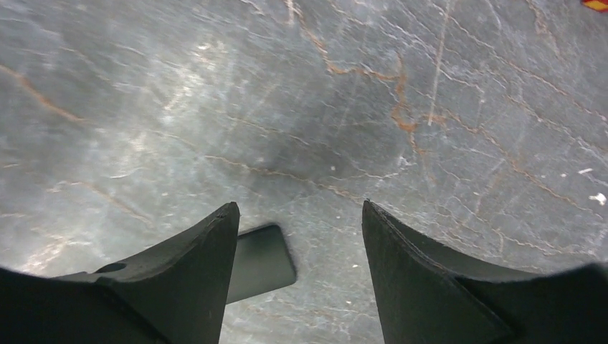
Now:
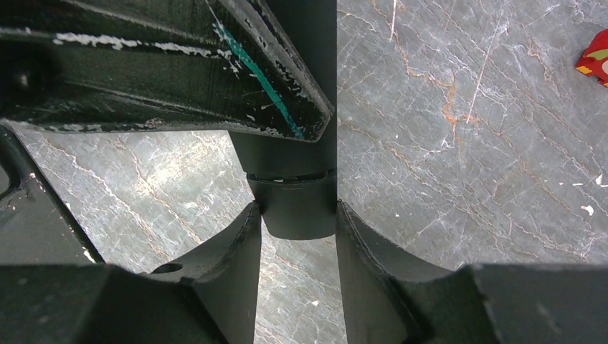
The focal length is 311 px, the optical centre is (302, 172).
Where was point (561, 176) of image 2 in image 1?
[564, 166]
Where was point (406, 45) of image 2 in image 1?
[317, 26]
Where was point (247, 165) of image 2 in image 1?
moved
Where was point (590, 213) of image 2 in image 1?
[601, 202]
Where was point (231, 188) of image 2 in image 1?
hidden
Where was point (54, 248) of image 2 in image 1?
out of view
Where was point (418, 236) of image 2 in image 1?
hidden
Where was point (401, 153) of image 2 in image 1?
[343, 188]
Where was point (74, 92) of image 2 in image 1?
moved
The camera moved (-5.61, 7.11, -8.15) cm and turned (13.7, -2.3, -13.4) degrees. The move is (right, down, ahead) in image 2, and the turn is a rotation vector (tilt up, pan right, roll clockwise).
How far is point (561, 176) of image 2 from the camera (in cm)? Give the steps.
Match in image 1: (564, 166)
Lens distortion: small
With the camera's turn undone = (564, 166) rotated by (-13.7, 2.3, 13.4) degrees = (585, 311)
Shift in y = 311 - 176 = 135 px
Pixels from centre = 311 - 172 = 139 px
Depth = (focal length * move down - pixels from centre * move ahead) / shift = (311 * 7.11 - 139 * (-8.15)) / 135 = (2211.21 - (-1132.85)) / 135 = 3344.06 / 135 = 24.8 cm
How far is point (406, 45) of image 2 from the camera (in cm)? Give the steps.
Match in image 1: (317, 26)
Lens distortion: small
With the camera's turn undone = (317, 26) rotated by (-13.7, 2.3, 13.4) degrees = (351, 116)
Shift in y = 116 - 45 = 71 px
Pixels from centre = 116 - 172 = -56 px
Depth = (focal length * move down - pixels from centre * move ahead) / shift = (311 * 7.11 - (-56) * (-8.15)) / 71 = (2211.21 - 456.4) / 71 = 1754.81 / 71 = 24.7 cm
